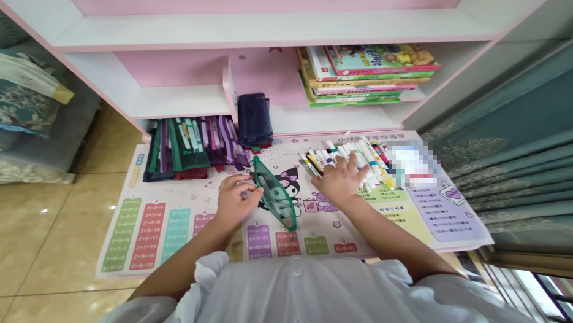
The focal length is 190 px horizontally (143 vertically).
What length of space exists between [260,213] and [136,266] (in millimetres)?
276

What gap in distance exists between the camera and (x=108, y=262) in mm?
326

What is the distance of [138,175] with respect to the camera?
43.9cm

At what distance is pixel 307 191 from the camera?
1.548 ft

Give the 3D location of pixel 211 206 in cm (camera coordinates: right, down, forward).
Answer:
(-17.4, 13.7, 41.8)

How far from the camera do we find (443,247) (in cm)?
45.1

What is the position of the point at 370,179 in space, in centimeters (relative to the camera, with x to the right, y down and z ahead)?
(19.2, 5.7, 46.9)

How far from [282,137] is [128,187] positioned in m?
0.437

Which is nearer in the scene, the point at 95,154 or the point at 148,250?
the point at 148,250

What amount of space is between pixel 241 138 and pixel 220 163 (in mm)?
98

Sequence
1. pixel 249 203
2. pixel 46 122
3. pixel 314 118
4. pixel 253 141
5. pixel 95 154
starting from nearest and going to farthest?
pixel 249 203 < pixel 253 141 < pixel 314 118 < pixel 46 122 < pixel 95 154

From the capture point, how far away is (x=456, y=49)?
0.422 meters

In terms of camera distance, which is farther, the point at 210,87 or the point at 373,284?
the point at 210,87

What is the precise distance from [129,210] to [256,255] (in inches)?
12.31

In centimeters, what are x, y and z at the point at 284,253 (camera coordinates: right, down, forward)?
(-0.5, 24.9, 38.3)

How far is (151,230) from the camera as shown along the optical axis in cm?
37.2

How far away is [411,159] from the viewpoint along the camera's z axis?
557mm

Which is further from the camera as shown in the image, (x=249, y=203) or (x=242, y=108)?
(x=242, y=108)

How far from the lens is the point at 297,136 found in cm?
56.9

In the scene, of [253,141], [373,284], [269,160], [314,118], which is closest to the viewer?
[373,284]

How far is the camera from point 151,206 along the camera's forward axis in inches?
15.75

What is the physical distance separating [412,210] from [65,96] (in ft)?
5.140

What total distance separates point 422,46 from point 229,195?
1.792 feet
